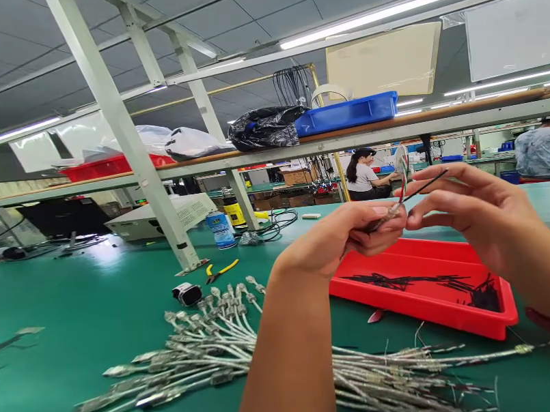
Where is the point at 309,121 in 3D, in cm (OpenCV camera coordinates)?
(7.5, -25.1, 45.5)

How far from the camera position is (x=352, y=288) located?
0.362m

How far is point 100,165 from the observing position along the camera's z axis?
933mm

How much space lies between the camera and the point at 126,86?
123.18 inches

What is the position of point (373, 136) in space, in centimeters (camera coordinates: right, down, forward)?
(21.5, -20.6, 42.5)

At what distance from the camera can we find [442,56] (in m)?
1.900

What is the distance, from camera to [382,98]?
369mm

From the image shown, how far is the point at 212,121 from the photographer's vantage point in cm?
103.1

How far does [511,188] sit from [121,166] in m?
1.036

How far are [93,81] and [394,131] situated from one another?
0.791 meters

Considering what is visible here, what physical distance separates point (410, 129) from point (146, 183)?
76.6cm

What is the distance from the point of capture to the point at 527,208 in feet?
0.345

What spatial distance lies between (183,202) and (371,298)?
150.5 cm

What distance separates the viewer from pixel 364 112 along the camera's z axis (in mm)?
396

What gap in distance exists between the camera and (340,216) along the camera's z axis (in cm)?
15.0

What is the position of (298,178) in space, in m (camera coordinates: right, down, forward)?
(0.441, -0.655, 3.814)

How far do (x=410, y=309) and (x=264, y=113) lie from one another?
594mm

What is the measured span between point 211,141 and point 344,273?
1.992 ft
